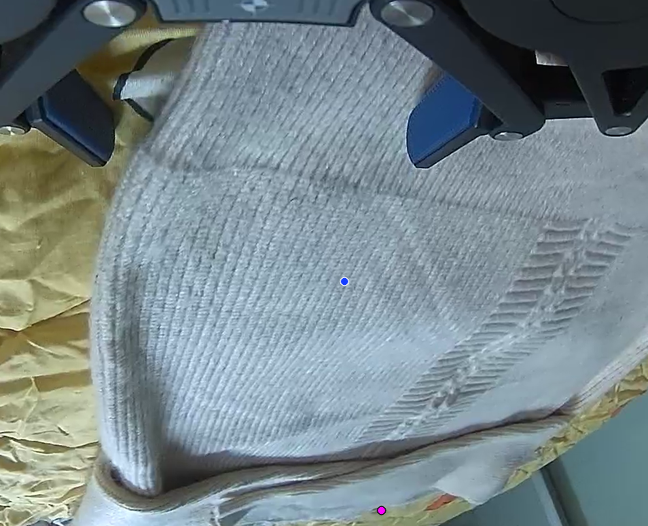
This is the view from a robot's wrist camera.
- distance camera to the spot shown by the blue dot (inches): 8.6
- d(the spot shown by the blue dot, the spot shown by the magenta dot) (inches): 23.0
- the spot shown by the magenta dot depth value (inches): 26.6
